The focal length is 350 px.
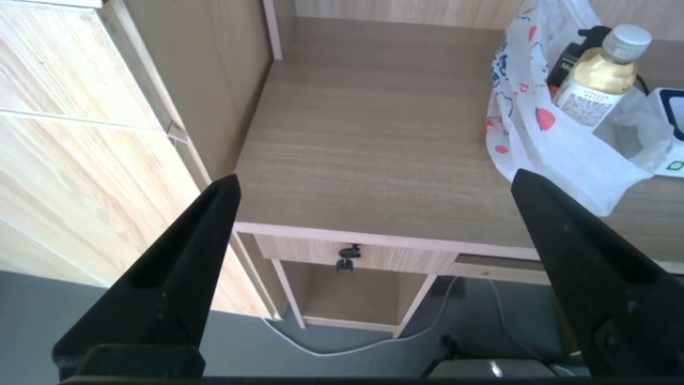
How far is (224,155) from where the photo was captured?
494mm

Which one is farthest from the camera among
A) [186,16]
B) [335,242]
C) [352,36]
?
[352,36]

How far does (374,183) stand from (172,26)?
0.925 ft

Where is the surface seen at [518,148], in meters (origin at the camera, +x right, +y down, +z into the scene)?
(0.225, -0.066, 0.443)

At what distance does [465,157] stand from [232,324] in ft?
2.790

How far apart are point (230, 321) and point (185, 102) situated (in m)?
0.828

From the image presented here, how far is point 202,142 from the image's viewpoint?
0.427 meters

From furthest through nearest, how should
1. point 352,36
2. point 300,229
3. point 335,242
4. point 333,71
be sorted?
point 352,36 → point 333,71 → point 335,242 → point 300,229

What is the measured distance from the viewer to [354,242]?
44.1 centimetres

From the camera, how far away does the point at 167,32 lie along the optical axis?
0.328 meters

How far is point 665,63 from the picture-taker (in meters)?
0.619

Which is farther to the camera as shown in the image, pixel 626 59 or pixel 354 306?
pixel 354 306

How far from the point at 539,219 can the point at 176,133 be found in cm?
36.6

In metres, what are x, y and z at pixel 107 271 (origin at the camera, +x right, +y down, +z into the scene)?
(-0.552, 0.167, 0.838)

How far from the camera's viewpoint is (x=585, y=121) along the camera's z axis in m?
0.426

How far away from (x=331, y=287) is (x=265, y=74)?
60.3 cm

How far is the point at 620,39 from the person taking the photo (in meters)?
0.363

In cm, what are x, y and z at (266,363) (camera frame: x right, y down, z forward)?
(-20.3, 45.1, 98.4)

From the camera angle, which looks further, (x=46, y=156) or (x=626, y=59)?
(x=46, y=156)

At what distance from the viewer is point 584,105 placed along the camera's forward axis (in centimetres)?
41.2

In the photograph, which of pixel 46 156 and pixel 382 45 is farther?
pixel 382 45

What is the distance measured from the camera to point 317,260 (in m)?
0.530

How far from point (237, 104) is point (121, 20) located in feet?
0.761
